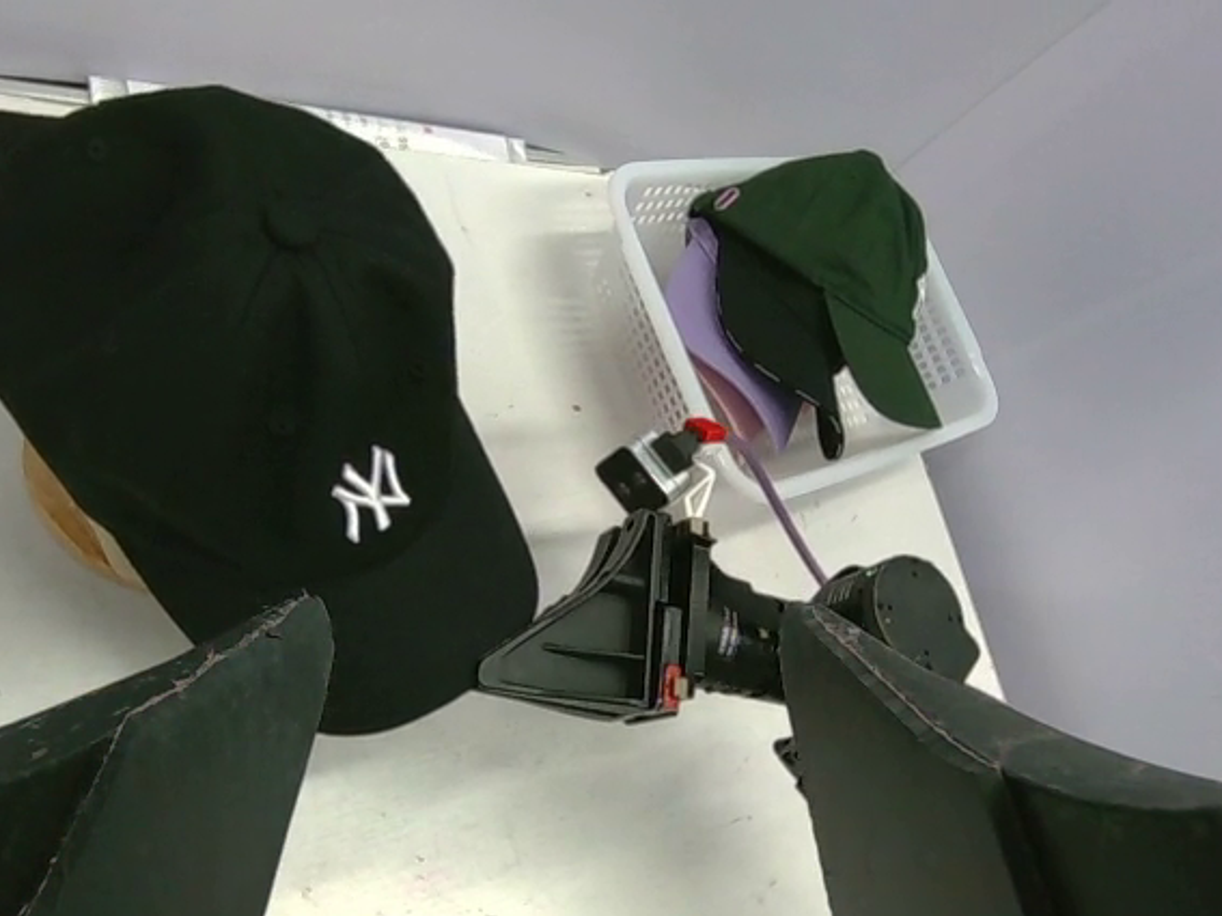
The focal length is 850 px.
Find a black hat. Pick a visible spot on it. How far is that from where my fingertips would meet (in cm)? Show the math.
Where the fingertips would meet: pixel (552, 620), depth ≈ 14.9 cm
Black hat: pixel (207, 279), depth ≈ 29.2 cm
Forward = object depth - fingertip depth = 29.2 - 14.9 = 14.3 cm
Right of the fingertips ≈ -12.5 cm
Down from the fingertips ≈ -10.2 cm
Straight-line distance = √(forward² + right² + down²) = √(14.3² + (-12.5)² + (-10.2)²) = 21.6 cm
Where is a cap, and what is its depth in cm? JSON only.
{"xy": [830, 216], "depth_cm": 62.4}
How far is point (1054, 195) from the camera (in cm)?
76.7
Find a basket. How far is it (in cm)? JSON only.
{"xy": [649, 192], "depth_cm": 63.8}
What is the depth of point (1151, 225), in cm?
70.3
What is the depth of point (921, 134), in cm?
85.4
